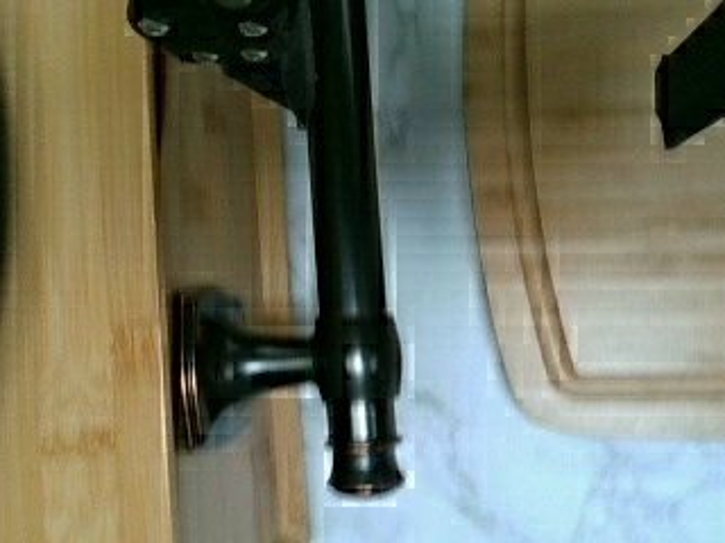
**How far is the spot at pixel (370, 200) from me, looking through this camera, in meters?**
Approximately 0.217 m.

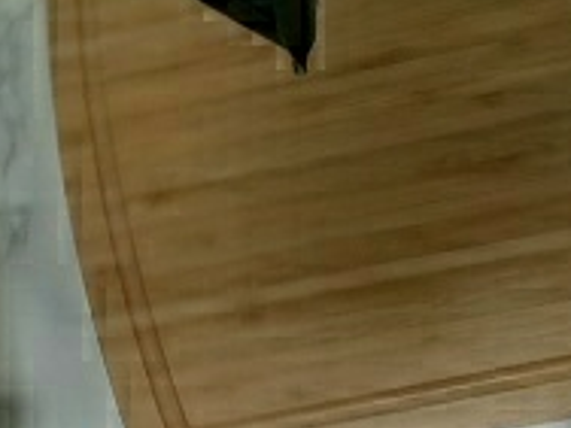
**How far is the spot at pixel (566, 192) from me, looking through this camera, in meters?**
Approximately 0.392 m.

